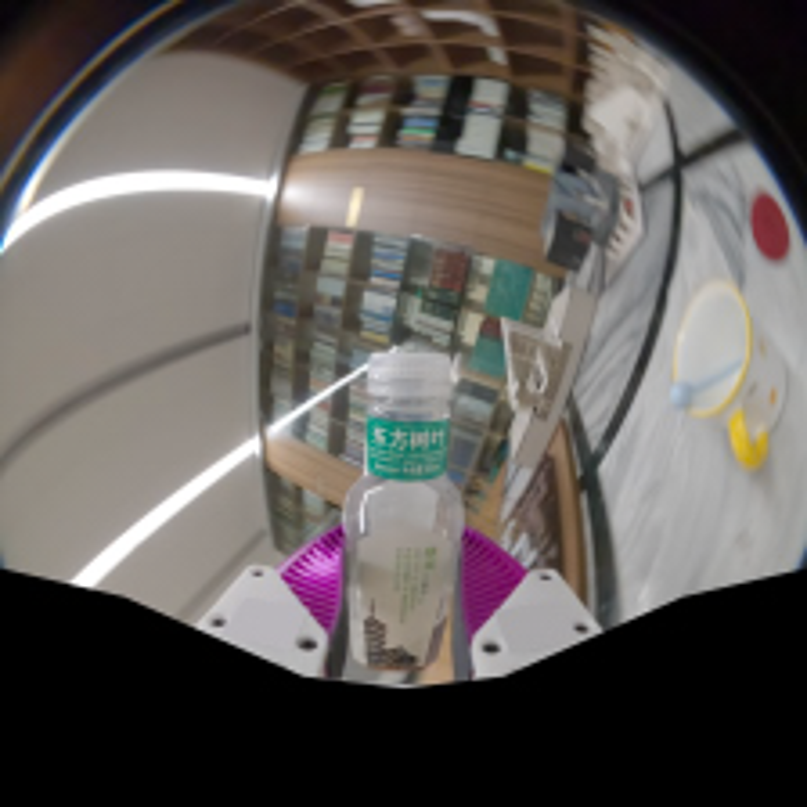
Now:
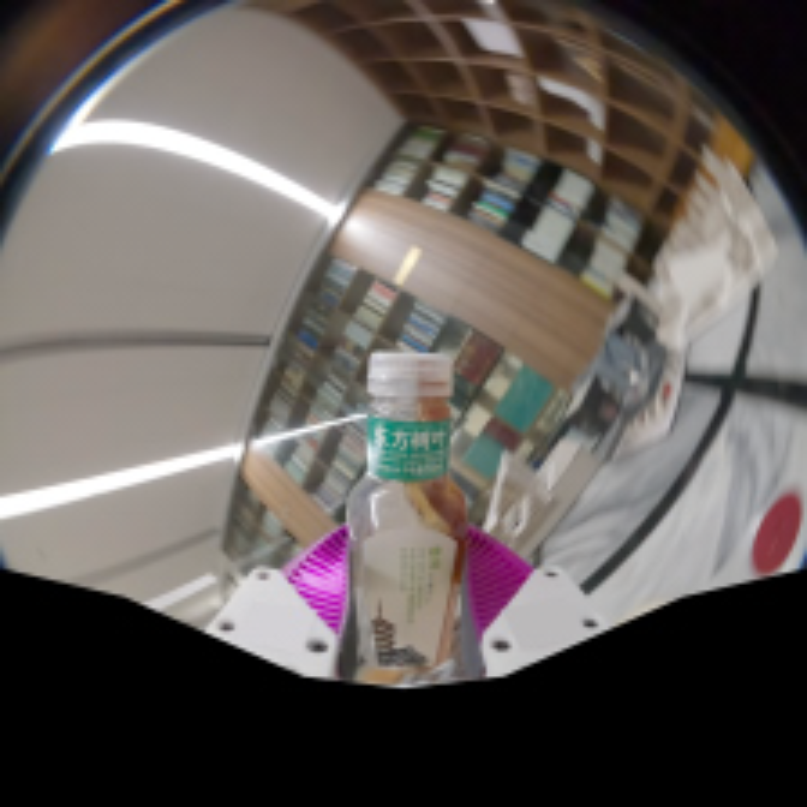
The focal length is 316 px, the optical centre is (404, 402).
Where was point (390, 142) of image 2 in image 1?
[301, 108]
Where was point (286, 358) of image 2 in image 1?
[270, 336]
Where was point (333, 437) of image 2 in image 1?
[340, 393]
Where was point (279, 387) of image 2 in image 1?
[273, 365]
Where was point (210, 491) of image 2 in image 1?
[244, 494]
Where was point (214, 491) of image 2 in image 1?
[248, 492]
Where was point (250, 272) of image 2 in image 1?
[208, 269]
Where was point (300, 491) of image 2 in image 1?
[328, 457]
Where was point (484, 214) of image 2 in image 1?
[412, 137]
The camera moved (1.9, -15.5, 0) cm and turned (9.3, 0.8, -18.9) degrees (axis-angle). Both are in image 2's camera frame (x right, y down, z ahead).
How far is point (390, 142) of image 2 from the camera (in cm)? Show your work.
Same point in image 1: (301, 108)
Lens distortion: too large to triangulate
Depth by eye ~ 233.5 cm
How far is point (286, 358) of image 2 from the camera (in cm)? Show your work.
Same point in image 1: (270, 336)
Lens distortion: too large to triangulate
Depth by eye ~ 310.3 cm
